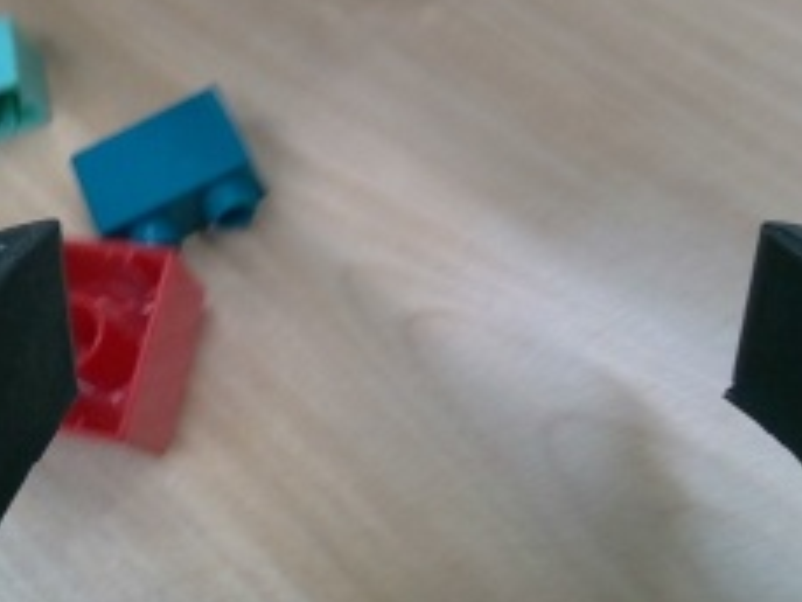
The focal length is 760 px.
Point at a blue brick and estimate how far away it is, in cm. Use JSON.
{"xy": [169, 183], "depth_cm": 14.1}
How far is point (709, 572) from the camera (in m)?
0.11
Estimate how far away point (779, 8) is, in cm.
15.6
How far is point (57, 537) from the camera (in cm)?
13.0
